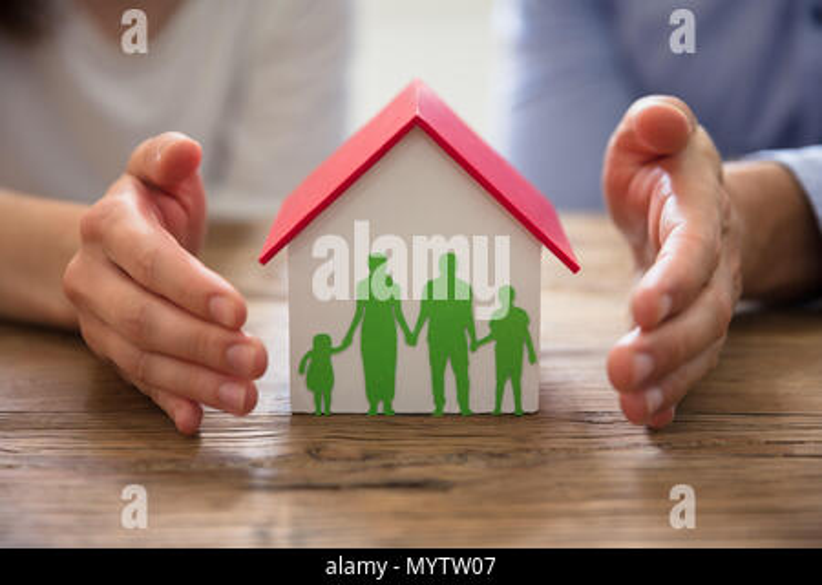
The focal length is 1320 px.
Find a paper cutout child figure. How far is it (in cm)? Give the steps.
Position in the image: (508, 348)
Edges: (506, 286), (517, 415)
Size in pixels = sqrt((517 - 506)**2 + (415 - 286)**2) = 129 px
Physical size ~ 4.8 cm
Distance from the camera = focal length * physical size / size in pixels = 1320 * 4.8 / 129 = 49.1 cm
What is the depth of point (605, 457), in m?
0.454
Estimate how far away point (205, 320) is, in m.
0.467
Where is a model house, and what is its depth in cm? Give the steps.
Position in the image: (417, 273)
Edges: (410, 412), (421, 83)
Size in pixels = sqrt((421 - 410)**2 + (412 - 83)**2) = 329 px
Physical size ~ 11.9 cm
Distance from the camera = focal length * physical size / size in pixels = 1320 * 11.9 / 329 = 47.7 cm
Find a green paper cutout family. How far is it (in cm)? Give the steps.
Position in the image: (441, 340)
Edges: (304, 355), (528, 331)
Size in pixels = sqrt((528 - 304)**2 + (355 - 331)**2) = 225 px
Physical size ~ 8.2 cm
Distance from the camera = focal length * physical size / size in pixels = 1320 * 8.2 / 225 = 48.1 cm
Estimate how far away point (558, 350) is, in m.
0.552
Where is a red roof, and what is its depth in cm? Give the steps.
Position in the image: (446, 139)
Edges: (285, 198), (552, 205)
Size in pixels = sqrt((552 - 285)**2 + (205 - 198)**2) = 267 px
Physical size ~ 9.7 cm
Distance from the camera = focal length * physical size / size in pixels = 1320 * 9.7 / 267 = 48.0 cm
